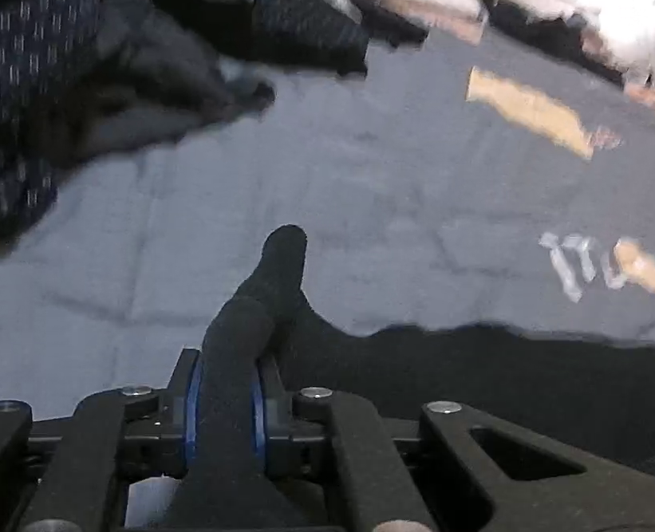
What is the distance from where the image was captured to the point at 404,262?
1.171ft

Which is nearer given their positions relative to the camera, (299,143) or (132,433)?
(132,433)

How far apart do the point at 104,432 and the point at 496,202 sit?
43.4 centimetres

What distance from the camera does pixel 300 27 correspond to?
1.974 feet

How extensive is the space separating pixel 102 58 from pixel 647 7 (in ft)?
6.77

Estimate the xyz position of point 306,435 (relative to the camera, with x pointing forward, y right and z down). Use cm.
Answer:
(10.2, -0.3, 3.0)

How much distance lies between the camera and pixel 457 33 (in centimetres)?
112.6

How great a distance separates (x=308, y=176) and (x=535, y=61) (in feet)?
3.07

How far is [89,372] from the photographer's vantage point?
0.701 ft

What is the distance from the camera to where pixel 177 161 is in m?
0.37

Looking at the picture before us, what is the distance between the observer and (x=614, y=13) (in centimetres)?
172.7

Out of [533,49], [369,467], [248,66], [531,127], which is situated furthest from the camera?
[533,49]

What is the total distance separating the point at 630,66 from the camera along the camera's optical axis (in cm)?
183.5

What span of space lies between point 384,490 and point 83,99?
34.3 centimetres

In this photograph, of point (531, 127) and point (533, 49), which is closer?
point (531, 127)

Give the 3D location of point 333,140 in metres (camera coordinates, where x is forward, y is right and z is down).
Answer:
(0.472, 0.006, -0.100)

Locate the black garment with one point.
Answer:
(572, 396)

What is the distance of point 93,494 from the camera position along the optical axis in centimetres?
6.7
